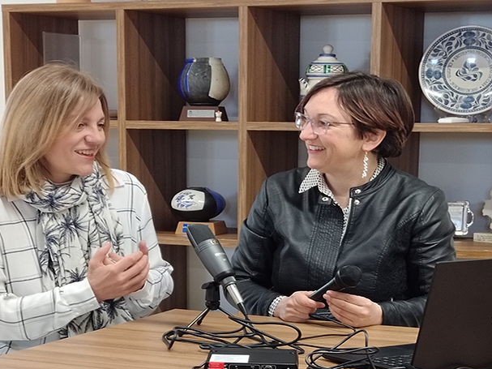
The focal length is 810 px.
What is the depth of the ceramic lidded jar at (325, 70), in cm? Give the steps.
Opposite edges: (299, 94), (346, 66)
Real size across the view ≈ 19.8 cm
Size in pixels = √((346 - 299)² + (94 - 66)²) = 55 px
Distance = focal length × real size / size in pixels = 810 × 19.8 / 55 = 291.6 cm
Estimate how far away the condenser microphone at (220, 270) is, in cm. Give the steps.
Opposite edges: (189, 224), (247, 316)
Real size across the view ≈ 23.1 cm
Size in pixels = √((247 - 189)² + (316 - 224)²) = 109 px
Distance = focal length × real size / size in pixels = 810 × 23.1 / 109 = 171.7 cm
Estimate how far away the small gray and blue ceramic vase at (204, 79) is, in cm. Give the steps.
Opposite edges: (177, 82), (230, 82)
Real size across the view ≈ 20.0 cm
Size in pixels = 230 - 177 = 53 px
Distance = focal length × real size / size in pixels = 810 × 20.0 / 53 = 305.7 cm
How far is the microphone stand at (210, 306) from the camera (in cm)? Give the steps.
Opposite edges: (214, 281), (198, 325)
Real size across the view ≈ 10.8 cm
Size in pixels = √((214 - 198)² + (325 - 281)²) = 47 px
Distance = focal length × real size / size in pixels = 810 × 10.8 / 47 = 186.1 cm
